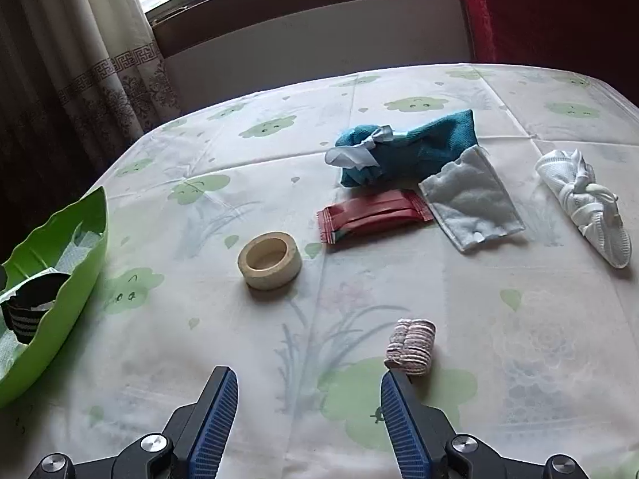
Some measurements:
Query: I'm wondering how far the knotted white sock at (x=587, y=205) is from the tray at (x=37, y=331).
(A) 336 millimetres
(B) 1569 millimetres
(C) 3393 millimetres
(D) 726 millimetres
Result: A
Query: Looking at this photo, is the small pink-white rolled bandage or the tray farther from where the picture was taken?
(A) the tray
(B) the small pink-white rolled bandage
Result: A
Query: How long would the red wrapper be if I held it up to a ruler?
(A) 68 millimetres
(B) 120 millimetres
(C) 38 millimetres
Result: A
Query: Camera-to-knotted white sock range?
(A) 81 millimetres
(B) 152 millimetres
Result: B
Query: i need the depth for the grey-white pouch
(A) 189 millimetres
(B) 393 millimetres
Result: A
